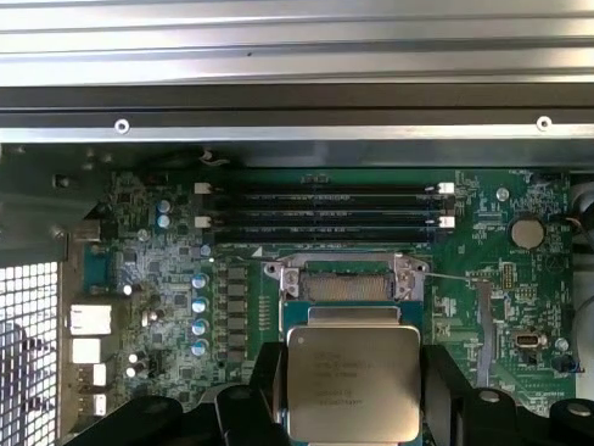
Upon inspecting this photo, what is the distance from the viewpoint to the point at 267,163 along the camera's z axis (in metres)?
0.308

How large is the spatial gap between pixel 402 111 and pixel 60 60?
0.283 metres

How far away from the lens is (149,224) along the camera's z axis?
31.3cm

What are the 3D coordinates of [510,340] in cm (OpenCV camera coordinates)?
(13.5, 7.4, 29.7)

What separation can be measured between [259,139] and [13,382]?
0.594ft

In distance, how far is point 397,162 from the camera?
0.295 m

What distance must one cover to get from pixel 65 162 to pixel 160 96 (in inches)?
3.73

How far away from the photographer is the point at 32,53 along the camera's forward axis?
1.106 ft

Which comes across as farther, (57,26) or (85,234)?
(57,26)

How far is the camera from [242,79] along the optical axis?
1.091 ft

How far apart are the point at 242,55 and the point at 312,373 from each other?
0.255 m

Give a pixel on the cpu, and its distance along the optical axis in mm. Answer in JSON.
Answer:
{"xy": [352, 386], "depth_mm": 138}

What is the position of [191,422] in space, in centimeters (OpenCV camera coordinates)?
(-2.2, 4.2, 10.2)

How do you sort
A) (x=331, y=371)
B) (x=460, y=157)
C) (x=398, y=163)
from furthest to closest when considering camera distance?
(x=398, y=163), (x=460, y=157), (x=331, y=371)

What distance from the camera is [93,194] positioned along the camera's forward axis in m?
0.258

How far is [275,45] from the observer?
13.06 inches

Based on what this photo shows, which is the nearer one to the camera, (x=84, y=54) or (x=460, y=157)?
(x=460, y=157)

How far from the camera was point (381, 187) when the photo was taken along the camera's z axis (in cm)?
29.9
